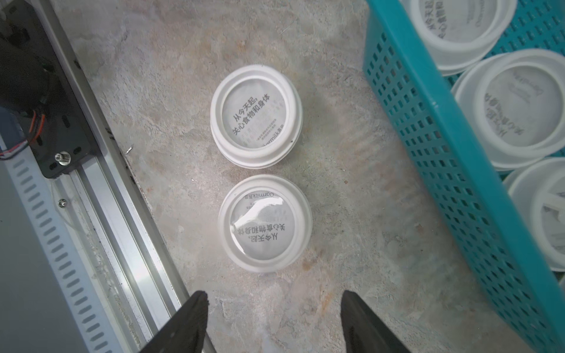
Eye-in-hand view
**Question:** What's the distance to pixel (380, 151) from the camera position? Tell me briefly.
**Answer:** Somewhere near 21.5 centimeters.

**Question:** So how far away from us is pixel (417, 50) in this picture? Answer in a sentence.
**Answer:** The depth is 10.9 centimeters.

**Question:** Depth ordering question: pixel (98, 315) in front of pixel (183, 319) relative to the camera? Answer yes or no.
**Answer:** No.

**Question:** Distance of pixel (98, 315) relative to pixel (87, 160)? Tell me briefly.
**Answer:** 17.5 centimeters

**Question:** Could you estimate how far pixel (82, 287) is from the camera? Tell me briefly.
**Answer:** Somewhere near 24.1 centimeters.

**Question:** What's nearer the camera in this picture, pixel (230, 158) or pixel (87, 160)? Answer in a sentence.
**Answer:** Pixel (230, 158) is closer to the camera.

